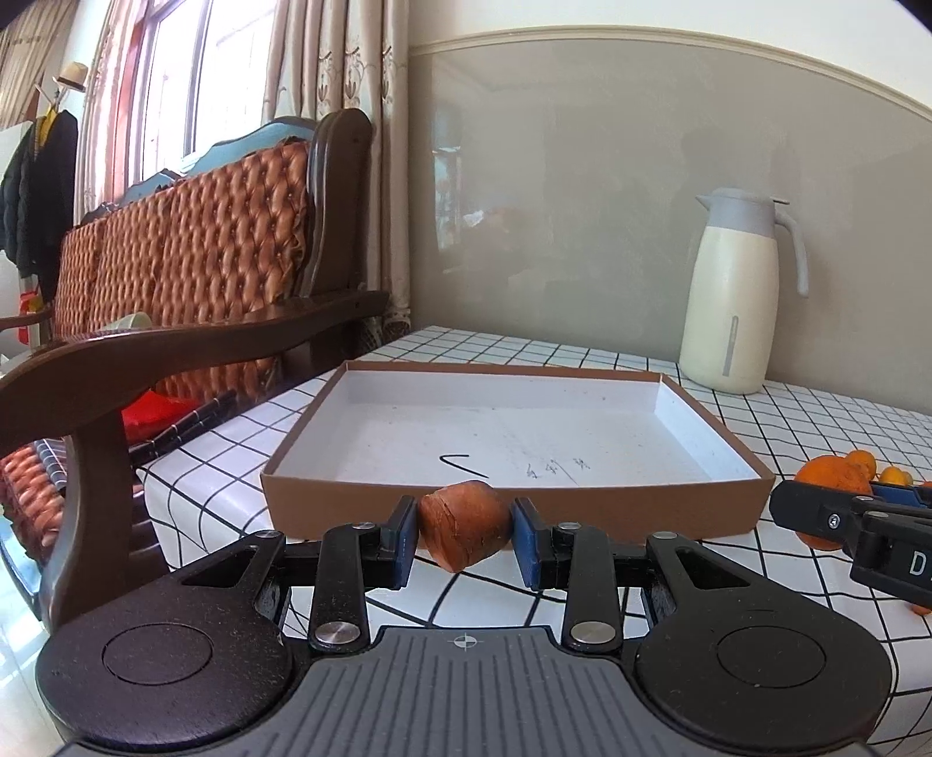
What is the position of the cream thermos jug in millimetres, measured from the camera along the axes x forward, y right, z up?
(458, 341, 163)

